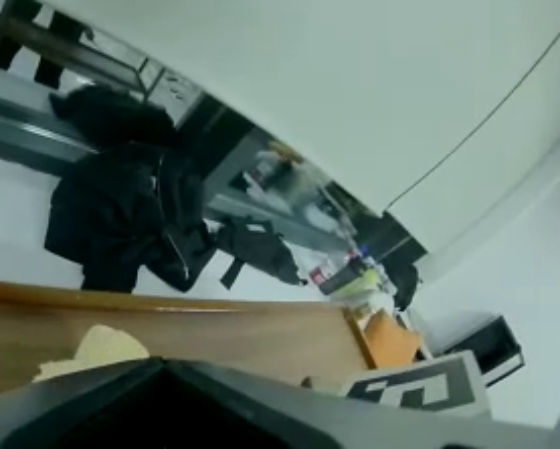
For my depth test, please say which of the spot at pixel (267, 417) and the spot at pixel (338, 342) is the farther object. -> spot at pixel (338, 342)
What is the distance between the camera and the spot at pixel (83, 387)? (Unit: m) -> 0.067
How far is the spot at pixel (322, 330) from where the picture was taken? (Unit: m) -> 0.450
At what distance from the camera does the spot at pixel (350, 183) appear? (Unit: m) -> 1.009
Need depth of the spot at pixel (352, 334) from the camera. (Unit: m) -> 0.530
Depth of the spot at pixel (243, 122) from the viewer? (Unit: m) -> 0.712
